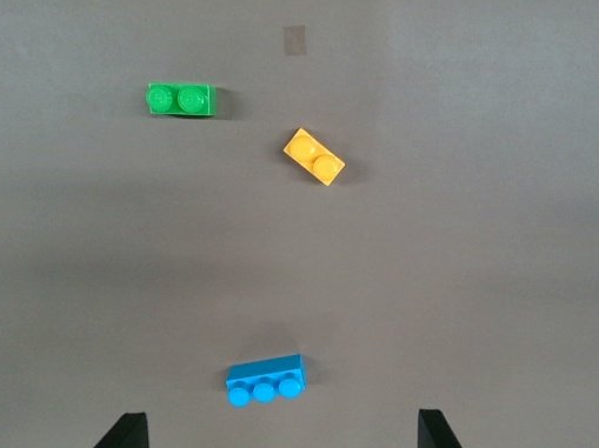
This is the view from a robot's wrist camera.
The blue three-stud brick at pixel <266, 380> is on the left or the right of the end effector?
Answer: left
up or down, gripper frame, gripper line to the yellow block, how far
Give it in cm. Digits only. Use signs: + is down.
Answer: -12.9
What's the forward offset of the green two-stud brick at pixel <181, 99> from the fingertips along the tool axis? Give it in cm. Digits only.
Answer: 31.6
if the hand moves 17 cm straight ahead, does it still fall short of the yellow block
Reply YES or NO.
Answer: YES
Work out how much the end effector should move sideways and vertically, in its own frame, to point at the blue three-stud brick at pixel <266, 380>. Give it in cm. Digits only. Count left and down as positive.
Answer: (4.8, 13.3)
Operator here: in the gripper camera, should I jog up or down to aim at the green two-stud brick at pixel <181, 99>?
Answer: up
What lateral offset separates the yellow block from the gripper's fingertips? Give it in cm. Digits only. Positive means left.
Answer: -0.9
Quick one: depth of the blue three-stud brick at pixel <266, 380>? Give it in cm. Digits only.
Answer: 55.2
